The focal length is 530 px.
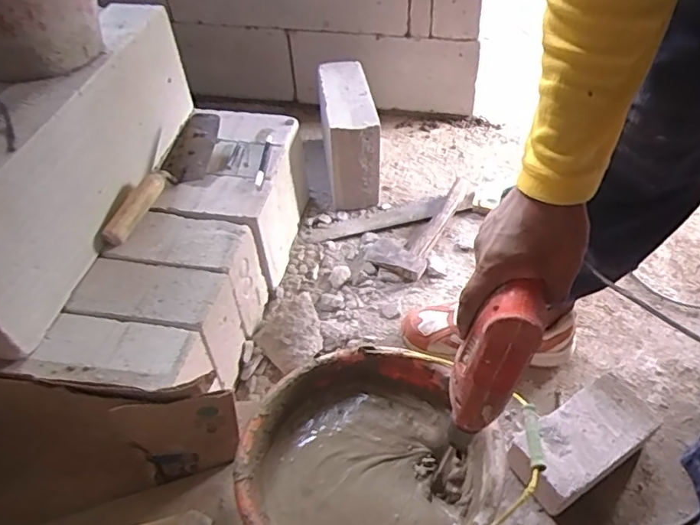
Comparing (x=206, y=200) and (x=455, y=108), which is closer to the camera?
(x=206, y=200)

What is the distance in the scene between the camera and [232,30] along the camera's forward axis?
1332mm

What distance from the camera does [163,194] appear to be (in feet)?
2.872

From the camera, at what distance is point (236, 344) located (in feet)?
2.761

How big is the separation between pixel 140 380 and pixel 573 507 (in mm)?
588

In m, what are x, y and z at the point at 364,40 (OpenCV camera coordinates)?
(0.037, -0.542, 1.300)

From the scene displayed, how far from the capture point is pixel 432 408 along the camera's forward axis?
66.3 cm

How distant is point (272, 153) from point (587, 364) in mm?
655

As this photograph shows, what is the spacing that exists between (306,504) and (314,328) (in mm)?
347

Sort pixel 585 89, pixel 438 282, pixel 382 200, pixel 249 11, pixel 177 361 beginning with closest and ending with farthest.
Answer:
pixel 585 89
pixel 177 361
pixel 438 282
pixel 382 200
pixel 249 11

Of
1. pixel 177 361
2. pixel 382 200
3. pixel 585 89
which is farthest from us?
pixel 382 200

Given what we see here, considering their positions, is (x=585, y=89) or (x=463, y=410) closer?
(x=585, y=89)

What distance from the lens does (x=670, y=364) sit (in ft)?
2.770

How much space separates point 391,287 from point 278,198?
261 mm

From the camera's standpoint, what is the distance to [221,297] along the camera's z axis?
30.02 inches

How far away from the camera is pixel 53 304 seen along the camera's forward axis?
2.359ft

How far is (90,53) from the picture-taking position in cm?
79.2

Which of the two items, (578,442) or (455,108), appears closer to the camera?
(578,442)

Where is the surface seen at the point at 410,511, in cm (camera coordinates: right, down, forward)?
(6.8, 27.8, 59.0)

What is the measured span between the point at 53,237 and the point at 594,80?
2.158ft

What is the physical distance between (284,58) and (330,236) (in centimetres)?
57.7

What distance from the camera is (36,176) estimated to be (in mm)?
680

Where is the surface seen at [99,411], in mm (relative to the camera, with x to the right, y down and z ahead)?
(-282, 169, 631)
